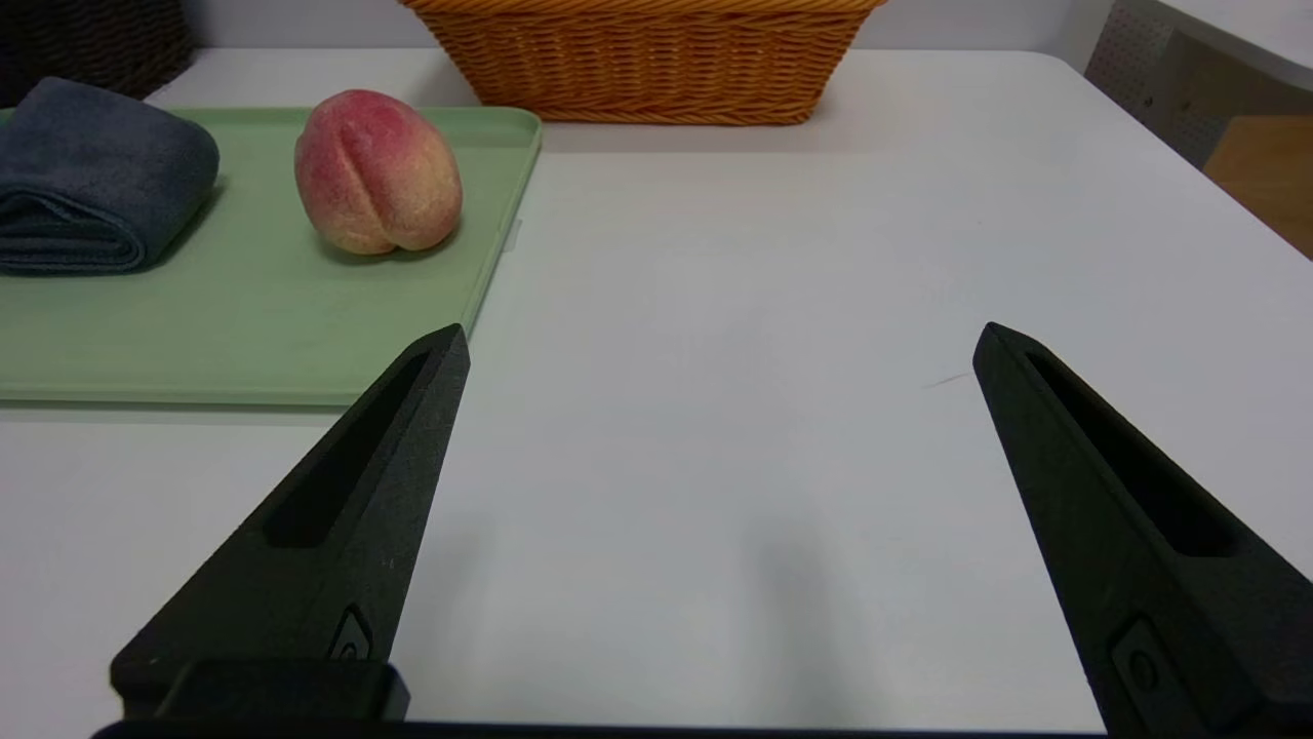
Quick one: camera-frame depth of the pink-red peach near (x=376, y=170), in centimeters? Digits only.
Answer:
28.7
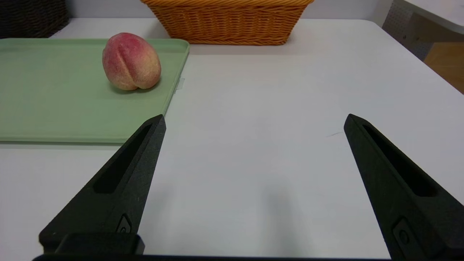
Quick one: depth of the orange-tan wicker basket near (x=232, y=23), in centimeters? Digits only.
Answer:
41.3
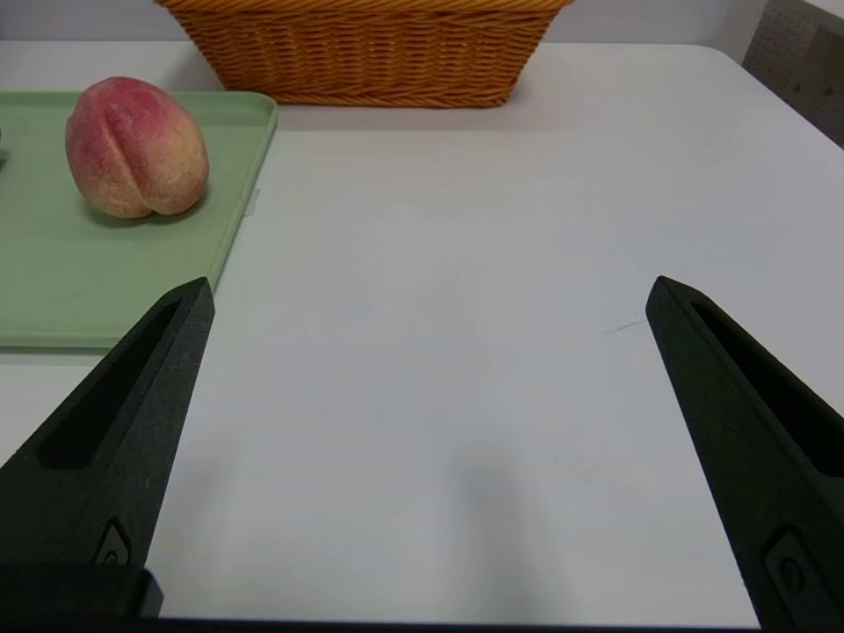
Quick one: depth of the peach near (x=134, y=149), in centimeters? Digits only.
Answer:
28.7
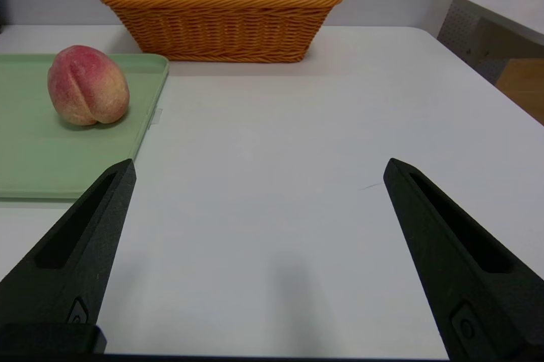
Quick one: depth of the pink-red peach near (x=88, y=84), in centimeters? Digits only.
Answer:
28.8
